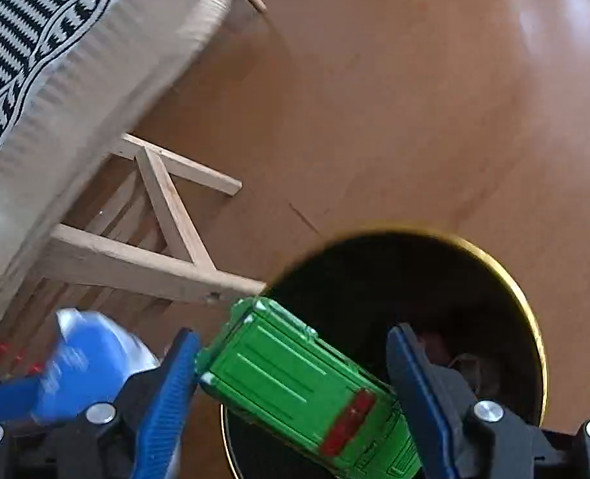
Which has the larger depth value, the spot at pixel [155, 435] or the spot at pixel [366, 478]? Tell me briefly.
Answer:
That's the spot at pixel [366, 478].
Locate a green toy car and estimate the distance from the camera (inches).
Answer:
[313, 396], 4.2 in
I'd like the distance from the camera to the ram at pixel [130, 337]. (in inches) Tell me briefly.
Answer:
I can't find the ram in this picture.
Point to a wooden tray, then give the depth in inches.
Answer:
I don't see a wooden tray.
What's the camera's distance to the spot at pixel [56, 388] in inches? Tell me briefly.
Answer:
The depth is 4.9 in.
